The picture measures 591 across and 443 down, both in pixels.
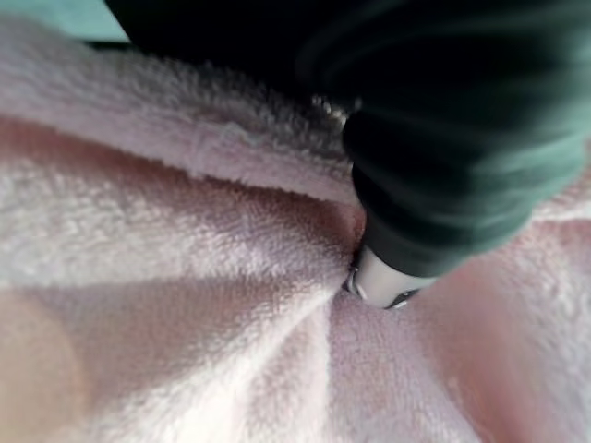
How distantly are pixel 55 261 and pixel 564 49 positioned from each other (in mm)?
131

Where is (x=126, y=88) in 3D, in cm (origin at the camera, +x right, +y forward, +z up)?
(-5.0, 8.3, 4.3)

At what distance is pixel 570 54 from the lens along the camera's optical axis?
37mm

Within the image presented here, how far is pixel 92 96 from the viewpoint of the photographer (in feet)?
0.270

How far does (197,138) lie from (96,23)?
42 mm

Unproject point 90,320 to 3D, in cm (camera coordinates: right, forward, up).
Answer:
(-7.1, 9.8, -2.8)

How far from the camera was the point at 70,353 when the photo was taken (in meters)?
0.094

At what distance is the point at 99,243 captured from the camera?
0.094 meters

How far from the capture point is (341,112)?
0.079 m

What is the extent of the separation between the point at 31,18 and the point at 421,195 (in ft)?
0.369

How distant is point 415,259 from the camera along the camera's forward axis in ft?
0.258

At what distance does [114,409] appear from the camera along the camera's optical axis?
92mm

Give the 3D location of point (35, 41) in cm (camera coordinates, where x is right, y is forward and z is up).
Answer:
(-7.1, 7.6, 5.3)

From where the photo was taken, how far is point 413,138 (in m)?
0.060

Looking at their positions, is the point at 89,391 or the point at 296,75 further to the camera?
the point at 89,391

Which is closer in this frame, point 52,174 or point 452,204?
point 452,204

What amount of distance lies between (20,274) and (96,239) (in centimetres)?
2.6

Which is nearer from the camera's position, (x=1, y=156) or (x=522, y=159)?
(x=522, y=159)

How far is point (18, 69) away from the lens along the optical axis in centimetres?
7.7

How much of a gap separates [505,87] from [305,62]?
39 mm

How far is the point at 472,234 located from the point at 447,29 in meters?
0.046
